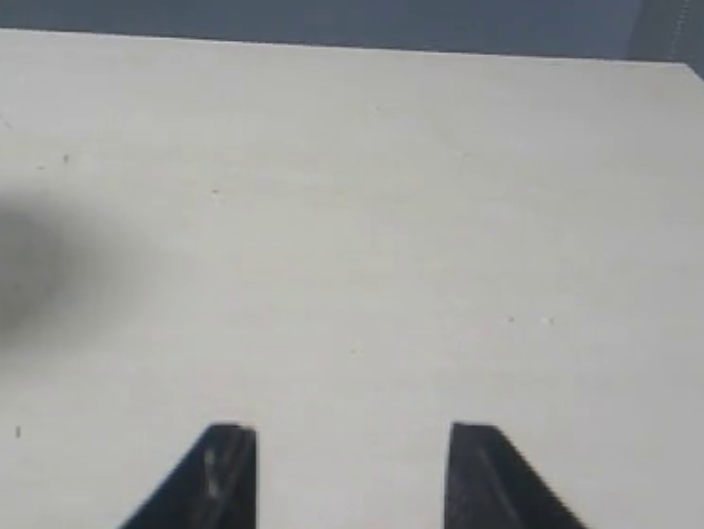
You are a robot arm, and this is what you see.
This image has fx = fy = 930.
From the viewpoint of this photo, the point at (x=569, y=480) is 36.4cm away.
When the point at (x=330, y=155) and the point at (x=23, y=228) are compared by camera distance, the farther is the point at (x=330, y=155).
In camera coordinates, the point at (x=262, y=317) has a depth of 42.5cm.
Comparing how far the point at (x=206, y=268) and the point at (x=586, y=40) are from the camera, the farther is the point at (x=586, y=40).
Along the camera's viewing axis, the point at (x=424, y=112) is 61.7cm out.
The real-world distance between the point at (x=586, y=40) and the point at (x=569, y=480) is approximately 76.3cm.
